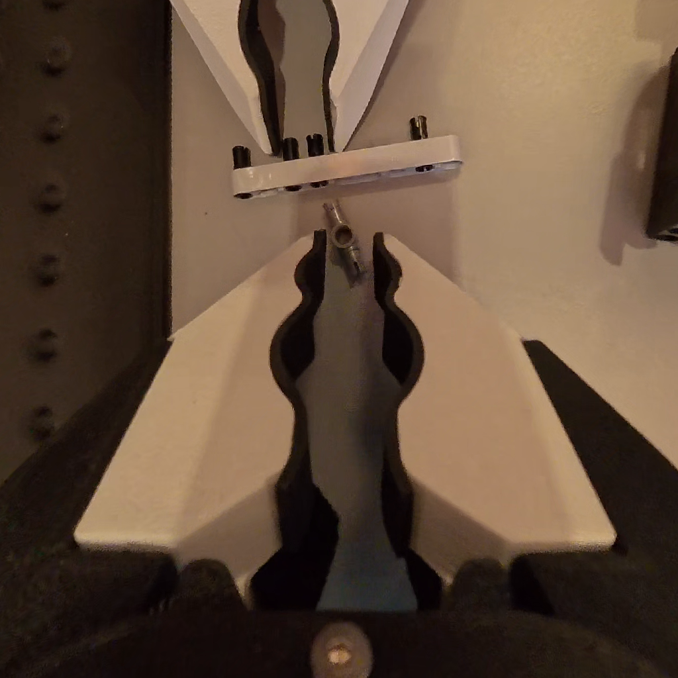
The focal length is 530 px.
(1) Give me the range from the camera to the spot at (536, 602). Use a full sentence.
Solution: From the viewpoint of this photo, the spot at (536, 602) is 6.3 cm away.
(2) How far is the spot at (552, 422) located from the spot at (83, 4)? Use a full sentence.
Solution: The segment joining the spot at (552, 422) and the spot at (83, 4) has a length of 17.9 cm.
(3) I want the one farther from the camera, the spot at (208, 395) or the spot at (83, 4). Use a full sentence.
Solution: Of the spot at (208, 395) and the spot at (83, 4), the more distant from the viewpoint is the spot at (83, 4).
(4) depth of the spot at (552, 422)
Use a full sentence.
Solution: In camera coordinates, the spot at (552, 422) has a depth of 8.0 cm.
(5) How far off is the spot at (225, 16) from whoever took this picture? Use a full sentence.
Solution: Looking through the camera, the spot at (225, 16) is about 12.3 cm away.
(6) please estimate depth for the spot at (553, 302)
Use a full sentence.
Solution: The distance between the lens and the spot at (553, 302) is 15.1 cm.
